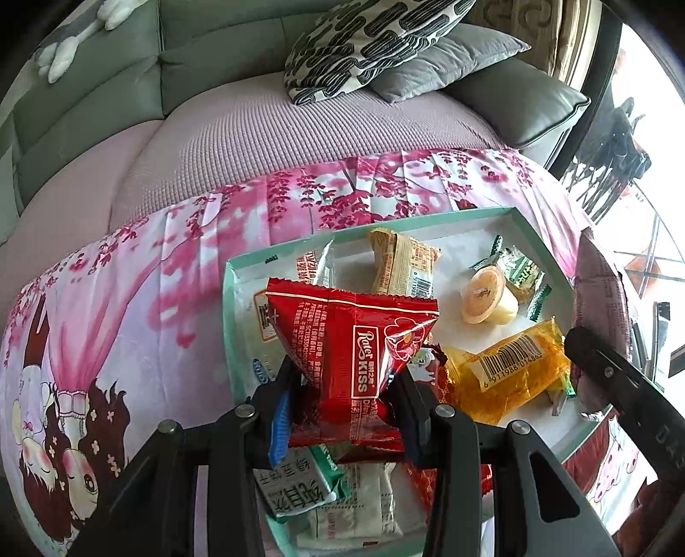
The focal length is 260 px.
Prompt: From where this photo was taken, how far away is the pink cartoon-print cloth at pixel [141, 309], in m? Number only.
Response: 0.195

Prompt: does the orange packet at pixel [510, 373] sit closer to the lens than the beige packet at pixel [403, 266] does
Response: Yes

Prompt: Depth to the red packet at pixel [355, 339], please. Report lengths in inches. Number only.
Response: 3.7

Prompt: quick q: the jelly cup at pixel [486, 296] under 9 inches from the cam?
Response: Yes

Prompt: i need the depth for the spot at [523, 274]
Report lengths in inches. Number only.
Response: 7.6

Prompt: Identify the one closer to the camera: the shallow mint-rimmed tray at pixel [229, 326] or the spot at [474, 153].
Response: shallow mint-rimmed tray at pixel [229, 326]

